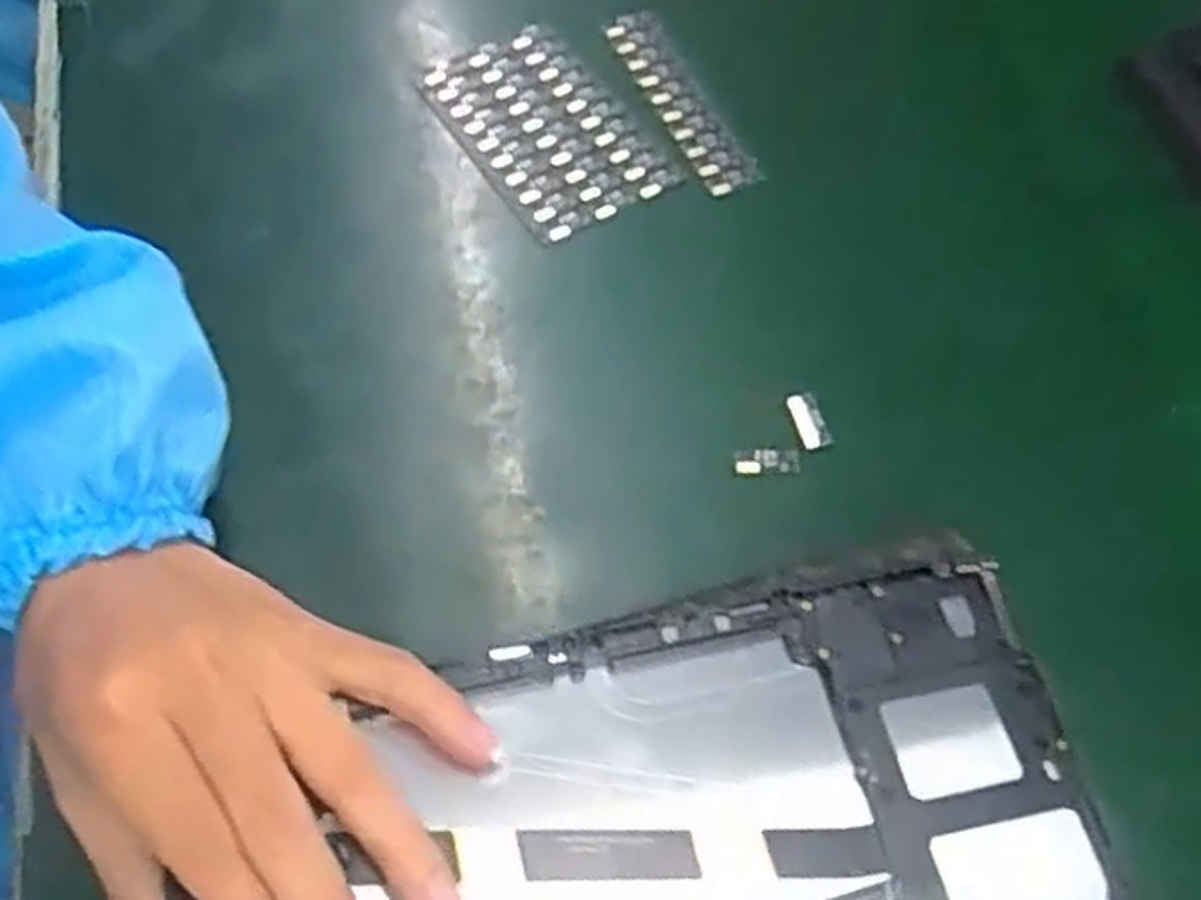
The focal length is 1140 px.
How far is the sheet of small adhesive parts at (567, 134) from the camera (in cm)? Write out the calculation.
Opposite edges: (474, 49), (615, 217)
Physical size ≈ 8.4 cm
Size in pixels = √((615 - 474)² + (217 - 49)²) = 219 px
Distance = focal length · physical size / size in pixels = 1140 · 8.4 / 219 = 43.7 cm
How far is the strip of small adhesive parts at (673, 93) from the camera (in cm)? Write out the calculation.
Opposite edges: (619, 15), (740, 190)
Physical size ≈ 8.4 cm
Size in pixels = √((740 - 619)² + (190 - 15)²) = 213 px
Distance = focal length · physical size / size in pixels = 1140 · 8.4 / 213 = 45.0 cm
